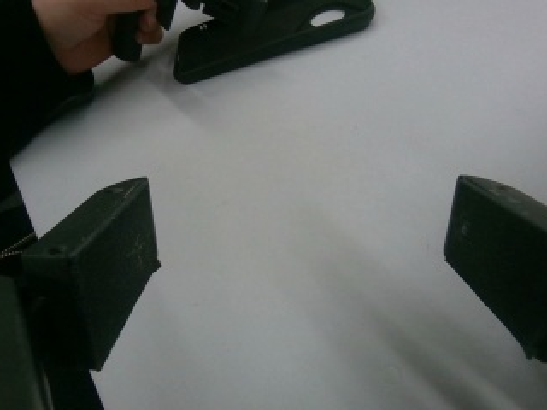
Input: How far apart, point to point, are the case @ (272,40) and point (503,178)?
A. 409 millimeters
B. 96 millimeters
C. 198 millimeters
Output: C
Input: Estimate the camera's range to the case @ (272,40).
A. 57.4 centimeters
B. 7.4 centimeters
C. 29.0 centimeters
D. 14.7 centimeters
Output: C
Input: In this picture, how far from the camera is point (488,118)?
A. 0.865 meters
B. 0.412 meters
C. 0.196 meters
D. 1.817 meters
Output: C
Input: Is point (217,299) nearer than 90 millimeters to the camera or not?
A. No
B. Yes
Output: A
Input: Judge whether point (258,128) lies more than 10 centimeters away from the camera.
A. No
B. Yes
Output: B
